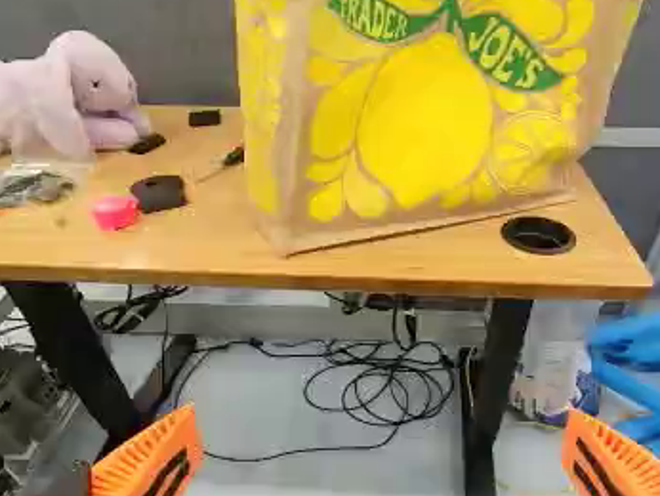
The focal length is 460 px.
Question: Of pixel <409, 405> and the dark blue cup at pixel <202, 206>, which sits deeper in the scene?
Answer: dark blue cup not found

